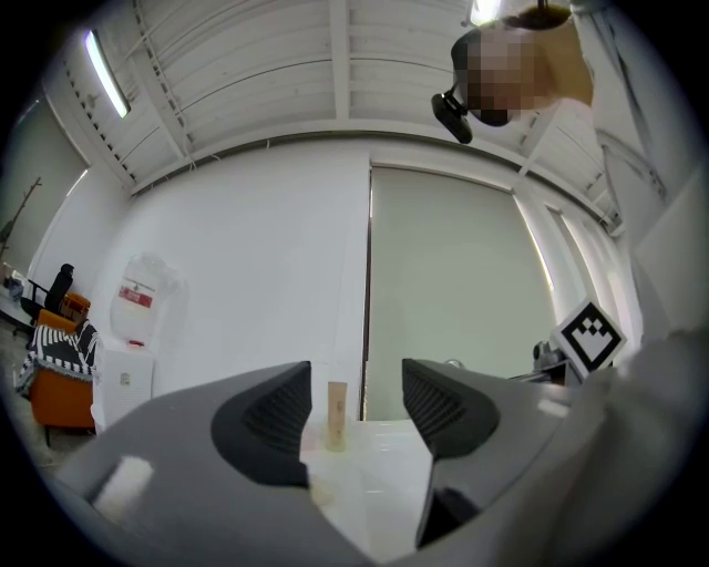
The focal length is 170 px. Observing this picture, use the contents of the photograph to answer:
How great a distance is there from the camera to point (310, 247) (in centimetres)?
74.9

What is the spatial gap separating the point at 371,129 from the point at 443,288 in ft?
4.52

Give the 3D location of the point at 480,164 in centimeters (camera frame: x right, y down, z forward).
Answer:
(111.9, -107.6, 111.7)

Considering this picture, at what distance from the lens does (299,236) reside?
0.78 meters

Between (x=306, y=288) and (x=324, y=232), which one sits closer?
(x=306, y=288)

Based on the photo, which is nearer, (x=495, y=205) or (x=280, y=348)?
(x=280, y=348)

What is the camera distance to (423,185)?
1199 mm

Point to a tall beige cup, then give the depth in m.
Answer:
[336, 416], 0.359 m

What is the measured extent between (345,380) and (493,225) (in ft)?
4.74

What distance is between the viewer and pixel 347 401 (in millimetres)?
488

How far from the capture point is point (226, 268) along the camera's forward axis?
2.322 feet

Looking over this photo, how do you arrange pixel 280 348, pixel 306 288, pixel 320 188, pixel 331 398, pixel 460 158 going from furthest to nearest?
pixel 460 158, pixel 320 188, pixel 306 288, pixel 280 348, pixel 331 398

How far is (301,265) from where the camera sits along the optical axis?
2.326 feet

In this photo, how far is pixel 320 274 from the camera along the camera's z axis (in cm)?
69.0

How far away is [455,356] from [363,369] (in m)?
0.45

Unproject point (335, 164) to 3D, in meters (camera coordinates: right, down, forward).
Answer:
(-0.157, -0.869, 1.069)

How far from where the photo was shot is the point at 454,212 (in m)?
1.08

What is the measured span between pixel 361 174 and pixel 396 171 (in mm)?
480
